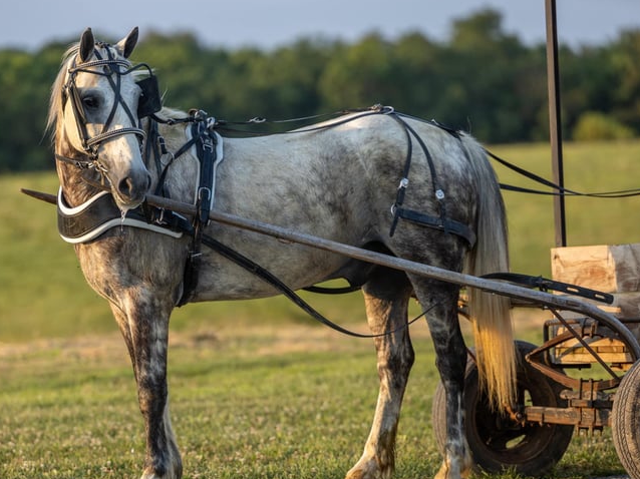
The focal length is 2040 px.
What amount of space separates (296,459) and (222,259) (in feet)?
14.2

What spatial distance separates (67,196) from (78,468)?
15.7ft

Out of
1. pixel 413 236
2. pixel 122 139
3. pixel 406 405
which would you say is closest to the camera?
pixel 122 139

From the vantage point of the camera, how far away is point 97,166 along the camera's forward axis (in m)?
11.8

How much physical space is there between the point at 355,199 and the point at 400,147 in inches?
19.2

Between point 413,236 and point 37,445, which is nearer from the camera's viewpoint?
point 413,236

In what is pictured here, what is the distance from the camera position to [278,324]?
50.1 metres

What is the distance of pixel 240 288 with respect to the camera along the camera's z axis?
13169 millimetres

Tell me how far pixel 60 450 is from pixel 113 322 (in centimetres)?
3470

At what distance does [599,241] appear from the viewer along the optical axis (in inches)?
2577

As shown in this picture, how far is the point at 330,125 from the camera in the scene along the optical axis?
14106 mm

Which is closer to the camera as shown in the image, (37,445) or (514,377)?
(514,377)

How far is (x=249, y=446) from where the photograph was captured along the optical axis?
61.1 ft

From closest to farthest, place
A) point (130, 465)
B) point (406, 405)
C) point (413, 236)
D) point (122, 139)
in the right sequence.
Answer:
point (122, 139), point (413, 236), point (130, 465), point (406, 405)

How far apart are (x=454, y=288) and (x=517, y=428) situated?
2.03m

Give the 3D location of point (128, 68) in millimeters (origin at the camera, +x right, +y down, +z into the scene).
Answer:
(-1131, -1012, 12057)

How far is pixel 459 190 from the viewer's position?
13.9m

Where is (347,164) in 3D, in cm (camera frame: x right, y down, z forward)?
(19, -50, 1370)

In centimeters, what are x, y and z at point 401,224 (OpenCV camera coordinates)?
(54, -10, 1357)

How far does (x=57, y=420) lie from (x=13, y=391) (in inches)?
282

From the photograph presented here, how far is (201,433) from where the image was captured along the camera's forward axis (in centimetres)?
2057

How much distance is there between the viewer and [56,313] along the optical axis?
188 feet

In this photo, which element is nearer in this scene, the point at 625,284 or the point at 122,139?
the point at 122,139
